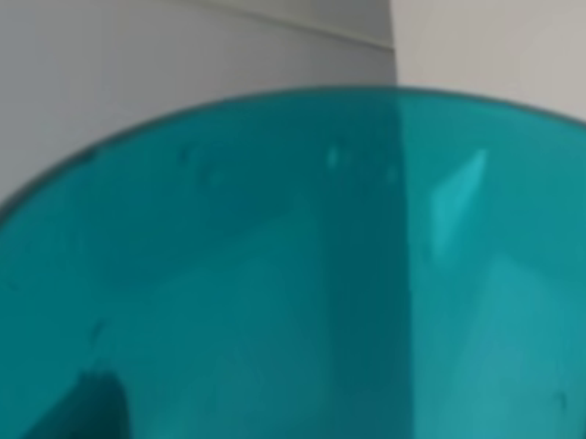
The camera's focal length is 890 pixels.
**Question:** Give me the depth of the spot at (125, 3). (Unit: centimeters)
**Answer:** Around 49.8 centimeters

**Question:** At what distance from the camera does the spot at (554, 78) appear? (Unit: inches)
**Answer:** Around 14.9 inches

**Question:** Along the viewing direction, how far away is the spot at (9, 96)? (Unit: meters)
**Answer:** Around 0.470 meters

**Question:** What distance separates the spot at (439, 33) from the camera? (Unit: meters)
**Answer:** Around 0.475 meters

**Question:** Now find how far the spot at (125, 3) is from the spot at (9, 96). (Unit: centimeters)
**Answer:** Around 8.3 centimeters

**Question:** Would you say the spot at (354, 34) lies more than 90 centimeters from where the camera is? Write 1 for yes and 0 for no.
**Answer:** 0

